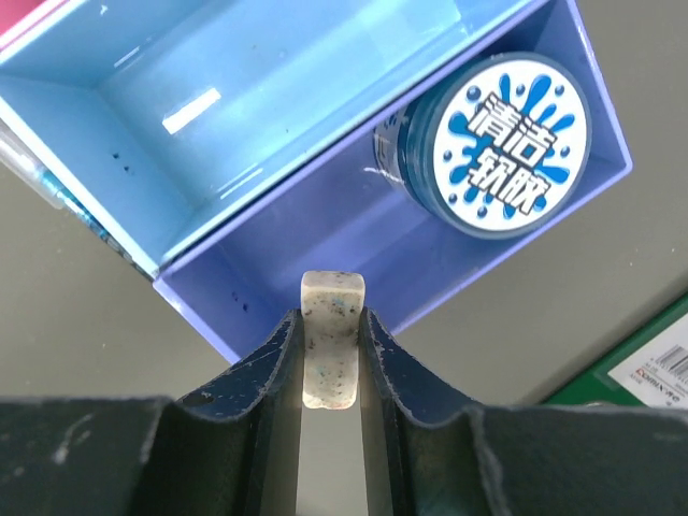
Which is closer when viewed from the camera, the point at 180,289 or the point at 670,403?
the point at 180,289

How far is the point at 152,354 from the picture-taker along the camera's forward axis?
0.230 m

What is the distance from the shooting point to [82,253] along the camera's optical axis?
208 millimetres

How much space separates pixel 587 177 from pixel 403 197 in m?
0.085

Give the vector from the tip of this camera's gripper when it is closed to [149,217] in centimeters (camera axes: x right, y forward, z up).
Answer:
(-6.9, 0.7, 3.6)

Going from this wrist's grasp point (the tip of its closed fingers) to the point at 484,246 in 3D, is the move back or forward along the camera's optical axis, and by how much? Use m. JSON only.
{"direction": "forward", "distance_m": 0.024}

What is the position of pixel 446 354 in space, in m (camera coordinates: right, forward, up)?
(0.063, 0.258, -0.057)

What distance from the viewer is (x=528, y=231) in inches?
6.29

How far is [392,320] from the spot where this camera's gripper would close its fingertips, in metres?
0.033

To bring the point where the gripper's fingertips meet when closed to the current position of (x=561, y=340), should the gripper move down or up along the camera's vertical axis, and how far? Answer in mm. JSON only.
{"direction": "down", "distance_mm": 30}

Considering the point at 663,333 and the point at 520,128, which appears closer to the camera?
the point at 520,128

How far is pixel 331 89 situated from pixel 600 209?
0.170 meters

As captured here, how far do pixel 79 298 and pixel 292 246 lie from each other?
0.113 m

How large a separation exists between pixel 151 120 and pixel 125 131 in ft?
0.040

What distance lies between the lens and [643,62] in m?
0.220

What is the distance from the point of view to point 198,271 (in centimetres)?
16.8

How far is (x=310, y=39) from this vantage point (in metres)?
0.190

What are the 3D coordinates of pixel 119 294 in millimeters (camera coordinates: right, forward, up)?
(-116, 217, -17)

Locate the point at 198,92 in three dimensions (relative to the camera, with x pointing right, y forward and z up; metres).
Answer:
(-0.066, 0.190, 0.077)

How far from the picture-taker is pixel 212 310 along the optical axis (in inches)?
6.25

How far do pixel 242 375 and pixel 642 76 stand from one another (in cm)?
25.7

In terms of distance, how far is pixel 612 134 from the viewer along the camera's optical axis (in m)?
0.156

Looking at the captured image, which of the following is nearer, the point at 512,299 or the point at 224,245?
the point at 224,245

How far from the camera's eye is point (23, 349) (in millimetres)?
219

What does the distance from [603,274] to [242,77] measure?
23.6 cm

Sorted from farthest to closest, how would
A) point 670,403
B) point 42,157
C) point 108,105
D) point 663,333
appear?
1. point 663,333
2. point 670,403
3. point 108,105
4. point 42,157

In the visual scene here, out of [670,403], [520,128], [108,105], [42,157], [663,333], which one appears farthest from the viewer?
[663,333]
